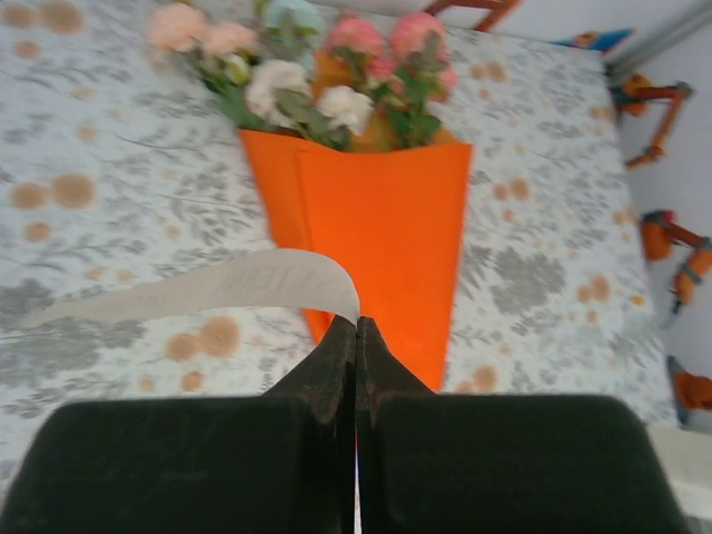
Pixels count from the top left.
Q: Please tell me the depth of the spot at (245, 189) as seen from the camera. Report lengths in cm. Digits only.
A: 53.1
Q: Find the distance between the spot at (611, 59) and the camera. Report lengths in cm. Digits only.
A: 84.4
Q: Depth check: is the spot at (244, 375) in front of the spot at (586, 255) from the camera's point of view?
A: yes
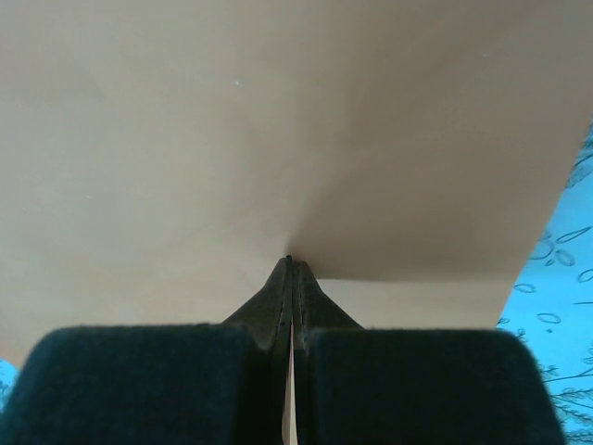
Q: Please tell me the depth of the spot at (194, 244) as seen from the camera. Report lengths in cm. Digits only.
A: 15.8
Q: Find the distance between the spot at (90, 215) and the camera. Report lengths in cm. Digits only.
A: 16.7
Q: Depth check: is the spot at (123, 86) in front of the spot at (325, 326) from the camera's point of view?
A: no
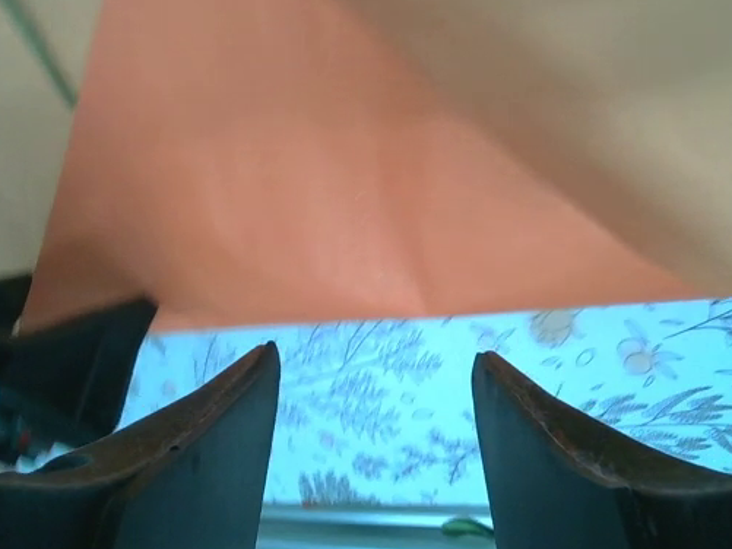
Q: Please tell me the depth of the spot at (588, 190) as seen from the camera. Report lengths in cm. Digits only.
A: 21.7
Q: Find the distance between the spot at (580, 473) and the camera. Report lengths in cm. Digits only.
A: 7.0
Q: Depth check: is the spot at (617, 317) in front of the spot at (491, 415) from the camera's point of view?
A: no
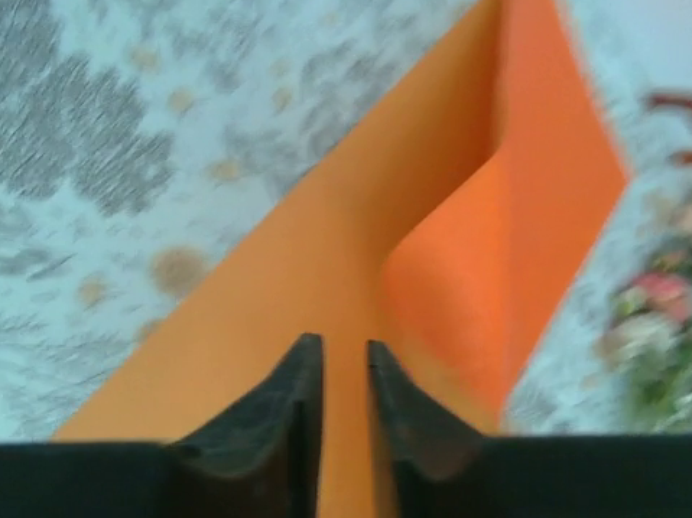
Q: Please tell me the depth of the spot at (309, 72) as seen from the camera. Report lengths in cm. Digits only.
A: 37.9
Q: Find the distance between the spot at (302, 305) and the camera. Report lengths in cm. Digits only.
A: 38.0
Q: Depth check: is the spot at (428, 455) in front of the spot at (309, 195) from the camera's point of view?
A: yes
